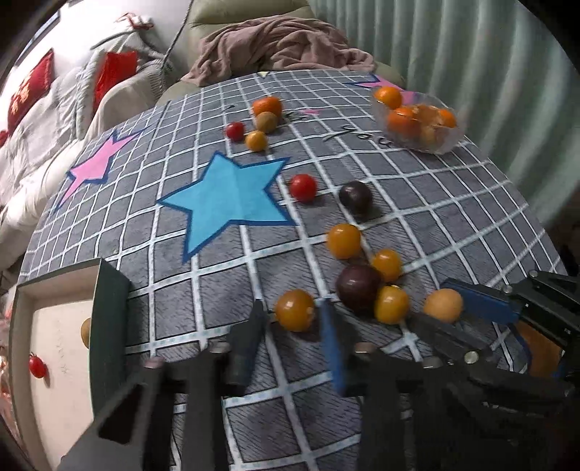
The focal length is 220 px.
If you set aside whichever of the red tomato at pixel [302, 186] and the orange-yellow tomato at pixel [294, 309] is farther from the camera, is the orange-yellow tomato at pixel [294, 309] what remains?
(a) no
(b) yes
b

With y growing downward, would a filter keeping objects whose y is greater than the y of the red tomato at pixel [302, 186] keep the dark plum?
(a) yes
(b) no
a

